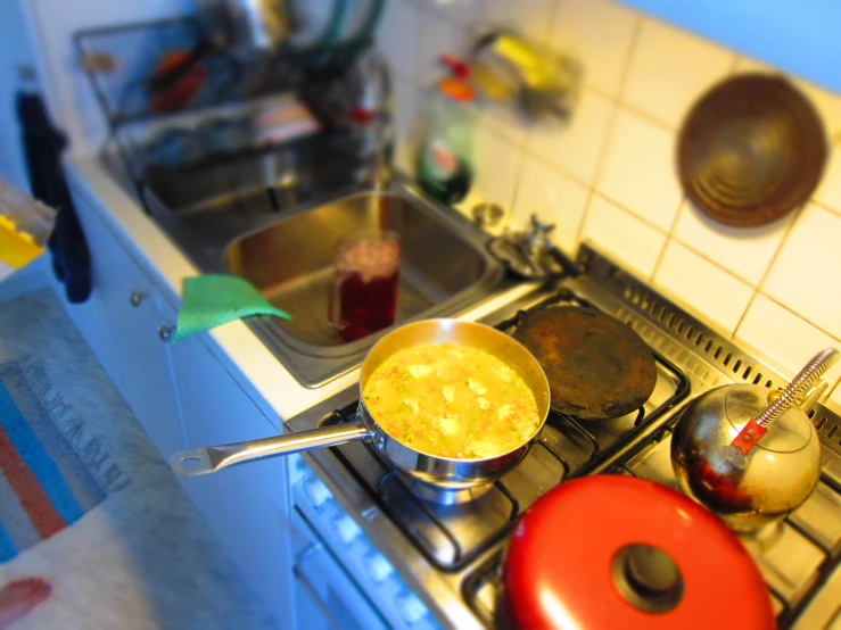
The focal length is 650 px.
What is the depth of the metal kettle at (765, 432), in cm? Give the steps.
Edge pixels: (683, 489), (837, 351)
True size ≈ 23.6 cm
Apparent size = √((837 − 683)² + (489 − 351)²) = 207 px
Distance = focal length × true size / apparent size = 650 × 23.6 / 207 = 74.1 cm
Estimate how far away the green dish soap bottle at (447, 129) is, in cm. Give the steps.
Edge pixels: (452, 55), (443, 203)
True size ≈ 30.1 cm
Apparent size = √((452 − 443)² + (203 − 55)²) = 148 px
Distance = focal length × true size / apparent size = 650 × 30.1 / 148 = 132.2 cm
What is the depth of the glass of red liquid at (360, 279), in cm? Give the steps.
Edge pixels: (368, 231), (358, 339)
True size ≈ 20.4 cm
Apparent size = √((368 − 358)² + (339 − 231)²) = 108 px
Distance = focal length × true size / apparent size = 650 × 20.4 / 108 = 122.8 cm
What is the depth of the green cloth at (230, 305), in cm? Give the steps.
Edge pixels: (170, 338), (290, 316)
True size ≈ 19.0 cm
Apparent size = √((290 − 170)² + (338 − 316)²) = 122 px
Distance = focal length × true size / apparent size = 650 × 19.0 / 122 = 101.2 cm
